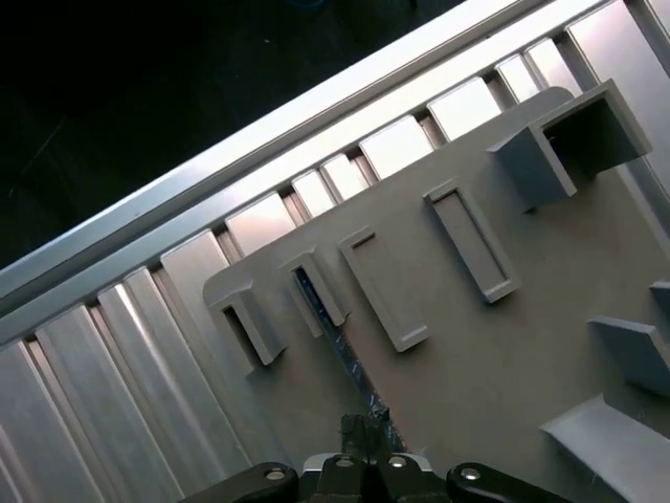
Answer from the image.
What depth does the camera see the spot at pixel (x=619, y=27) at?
The spot at pixel (x=619, y=27) sits 205 millimeters from the camera.
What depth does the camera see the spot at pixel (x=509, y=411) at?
The spot at pixel (x=509, y=411) sits 200 millimeters from the camera.
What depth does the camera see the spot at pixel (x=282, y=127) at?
The spot at pixel (x=282, y=127) sits 212 millimeters from the camera.
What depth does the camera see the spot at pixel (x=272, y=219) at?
The spot at pixel (x=272, y=219) sits 213 millimeters from the camera.
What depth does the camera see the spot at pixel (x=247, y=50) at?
The spot at pixel (x=247, y=50) sits 1049 millimeters from the camera.
